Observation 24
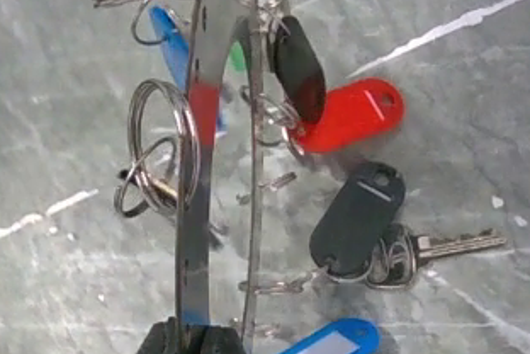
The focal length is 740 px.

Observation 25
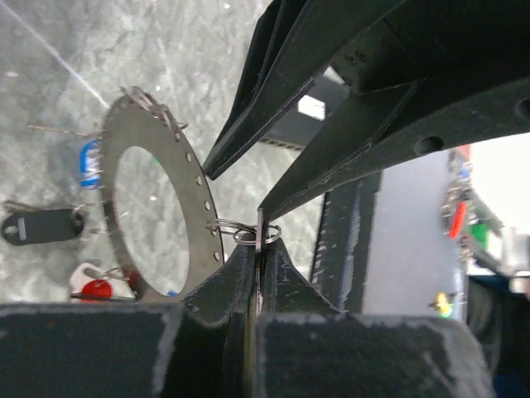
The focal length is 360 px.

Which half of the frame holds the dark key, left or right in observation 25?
left
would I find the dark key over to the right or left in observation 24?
right
